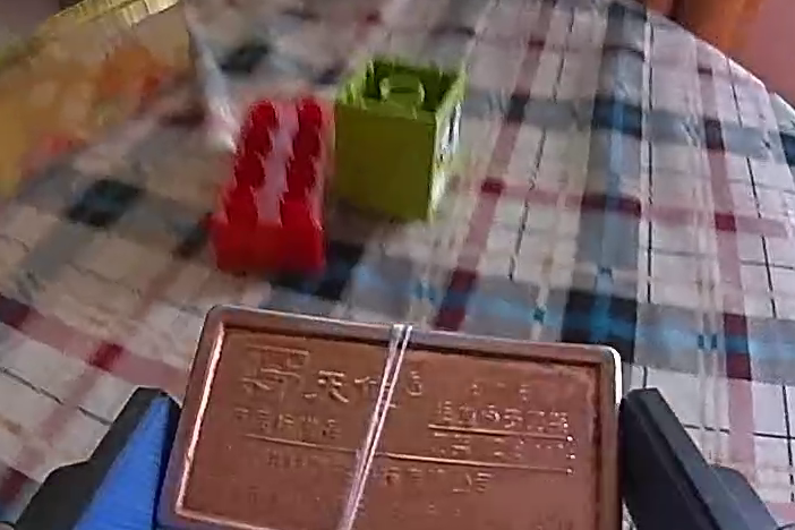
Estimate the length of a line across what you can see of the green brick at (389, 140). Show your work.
Actual size ≈ 3.3 cm
Opposite edges: (334, 130), (443, 150)
Size in the image = √((443 − 334)² + (150 − 130)²) = 111 px
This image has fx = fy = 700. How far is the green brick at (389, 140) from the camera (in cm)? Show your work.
Distance from the camera = focal length × actual size ÷ size in the image = 700 × 3.3 ÷ 111 = 20.8 cm
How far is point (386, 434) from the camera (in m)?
0.11
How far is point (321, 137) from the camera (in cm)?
21.8
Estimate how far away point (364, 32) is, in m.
0.32
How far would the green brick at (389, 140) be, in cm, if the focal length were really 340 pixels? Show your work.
Distance from the camera = focal length × actual size ÷ size in the image = 340 × 3.3 ÷ 111 = 10.1 cm
